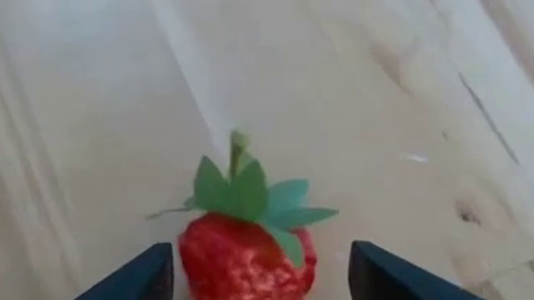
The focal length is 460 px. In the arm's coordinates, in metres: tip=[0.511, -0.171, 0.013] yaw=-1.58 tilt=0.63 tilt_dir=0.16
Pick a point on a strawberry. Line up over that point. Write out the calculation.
Strawberry: at (245, 274)
Going straight down, the gripper lands at: (265, 259)
Offset right in the picture: about -0.004 m
Offset up in the picture: about -0.004 m
Picture right, in the arm's axes = (cos(yaw), sin(yaw)) = (cos(-1.58), sin(-1.58)) = (-0.009, -1.000)
Picture up, in the arm's axes = (-sin(yaw), cos(yaw)) = (1.000, -0.009)
Move = offset right * picture right + offset up * picture up = -0.004 * (-0.009, -1.000) + (-0.004) * (1.000, -0.009) = (-0.004, 0.004) m
Target = tip + move = (0.511, -0.171) + (-0.004, 0.004) = (0.507, -0.167) m
Length of the move = sqrt((-0.004)^2 + 0.004^2) = 0.006 m
Already lined up (within 0.02 m)? 0.006 < 0.02, so yes
